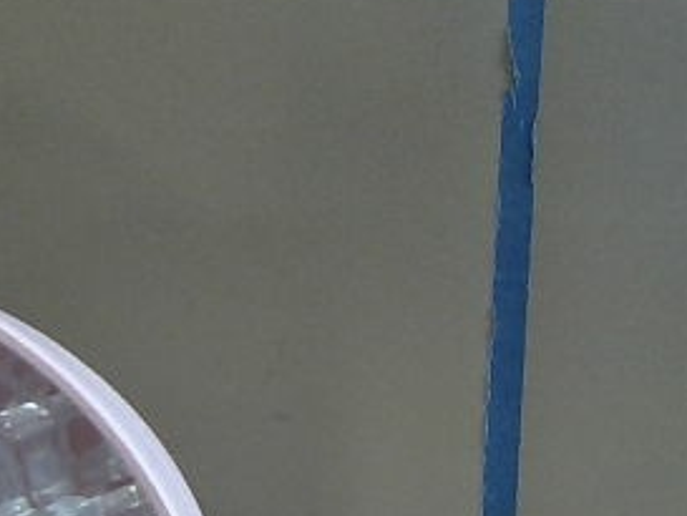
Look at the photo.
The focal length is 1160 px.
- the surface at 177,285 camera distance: 34 centimetres
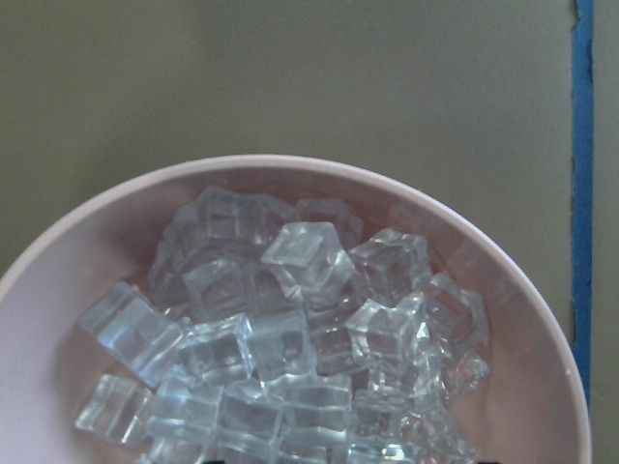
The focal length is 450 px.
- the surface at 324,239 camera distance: 16 centimetres
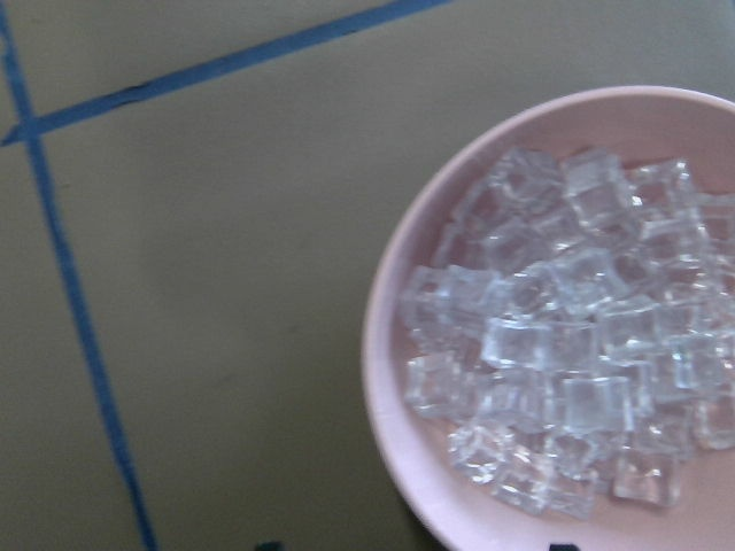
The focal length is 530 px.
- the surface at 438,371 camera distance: 25 centimetres
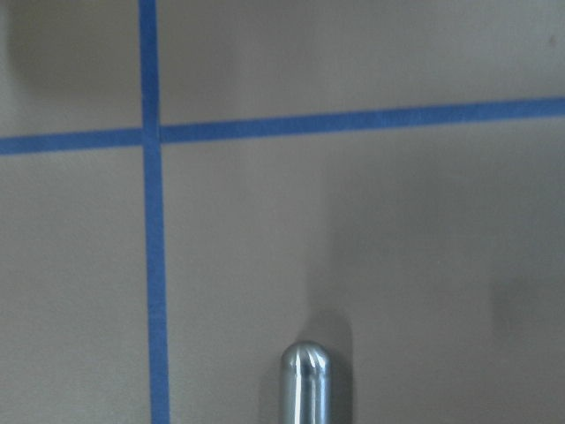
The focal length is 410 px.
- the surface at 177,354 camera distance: 21 centimetres
